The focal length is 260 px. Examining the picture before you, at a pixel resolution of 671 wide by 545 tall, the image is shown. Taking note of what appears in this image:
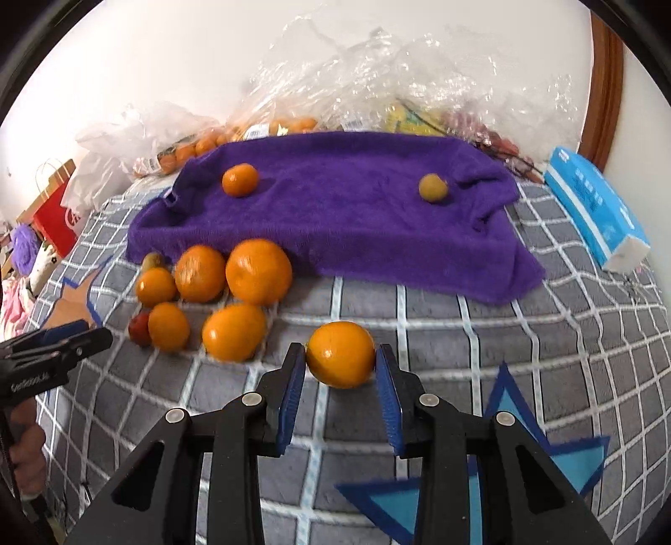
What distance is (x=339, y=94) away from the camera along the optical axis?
0.315 meters

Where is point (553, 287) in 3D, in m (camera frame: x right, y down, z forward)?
(0.171, 0.002, 0.156)

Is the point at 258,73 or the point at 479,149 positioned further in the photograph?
the point at 258,73

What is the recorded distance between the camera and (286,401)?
7.8cm

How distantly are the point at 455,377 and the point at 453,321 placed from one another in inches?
1.48

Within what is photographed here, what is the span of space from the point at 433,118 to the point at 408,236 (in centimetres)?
24.7

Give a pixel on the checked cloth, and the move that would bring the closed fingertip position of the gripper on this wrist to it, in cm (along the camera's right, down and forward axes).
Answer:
(419,335), offset (4.5, -0.7, 1.7)

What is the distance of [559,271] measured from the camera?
0.164 m

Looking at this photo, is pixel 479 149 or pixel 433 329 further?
pixel 479 149

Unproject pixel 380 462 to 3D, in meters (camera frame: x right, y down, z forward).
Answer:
(0.019, 0.085, 0.103)

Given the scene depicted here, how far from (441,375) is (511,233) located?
0.366ft

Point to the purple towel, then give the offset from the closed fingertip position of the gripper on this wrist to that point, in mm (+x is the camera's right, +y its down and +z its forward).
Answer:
[335,209], offset (-6, -106, 99)

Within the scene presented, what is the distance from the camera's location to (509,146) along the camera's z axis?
0.271 meters

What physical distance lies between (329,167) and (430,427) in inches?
11.41

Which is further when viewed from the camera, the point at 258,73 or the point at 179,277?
the point at 258,73

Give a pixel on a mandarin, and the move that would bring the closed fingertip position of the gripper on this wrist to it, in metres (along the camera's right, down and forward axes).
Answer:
(341, 354), offset (-0.001, -0.008, -0.027)

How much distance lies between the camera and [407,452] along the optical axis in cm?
6.2

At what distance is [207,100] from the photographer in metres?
0.369

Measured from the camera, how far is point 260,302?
6.03 inches

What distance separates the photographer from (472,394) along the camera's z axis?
0.119 meters
